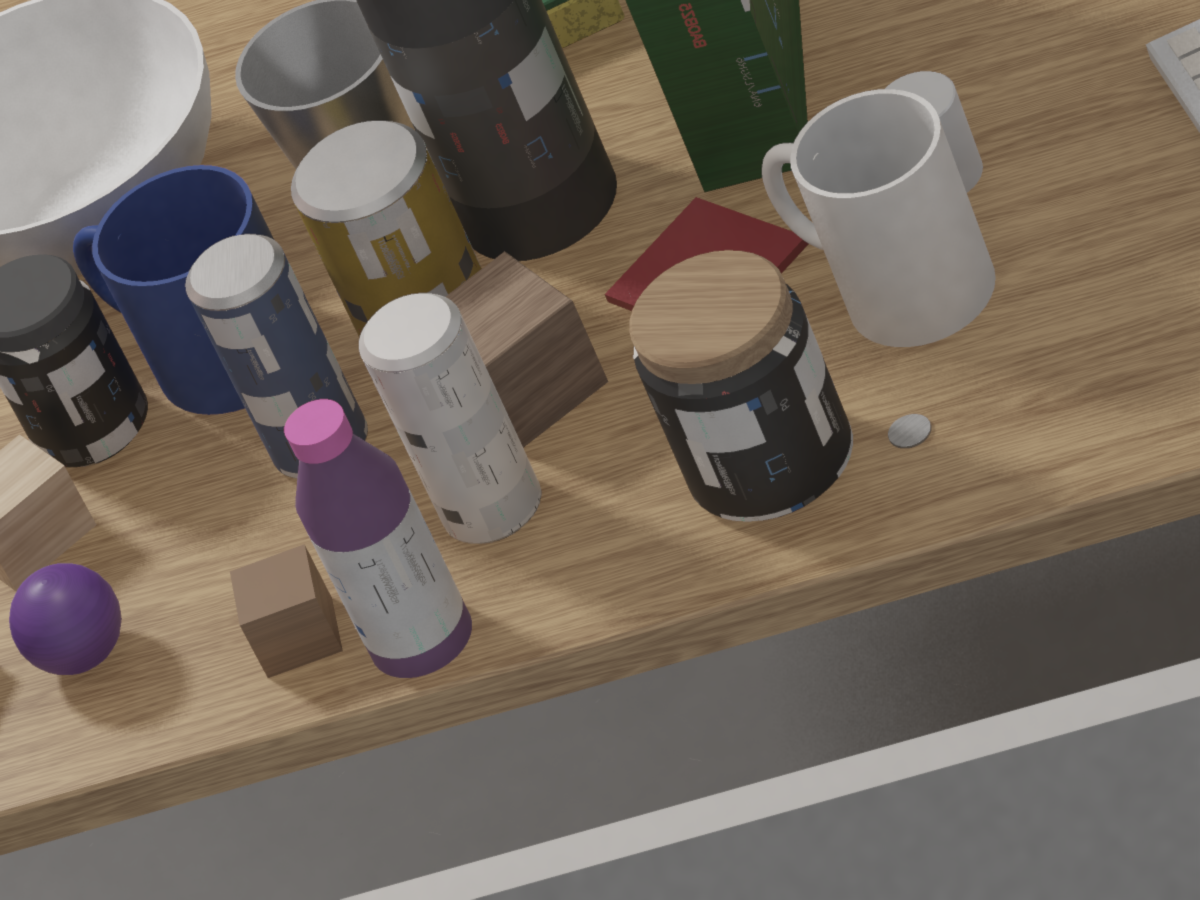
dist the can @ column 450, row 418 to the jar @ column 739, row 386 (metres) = 0.15
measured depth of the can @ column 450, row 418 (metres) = 2.65
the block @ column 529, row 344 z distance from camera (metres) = 2.73
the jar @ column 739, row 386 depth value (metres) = 2.60
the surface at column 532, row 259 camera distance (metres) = 2.86
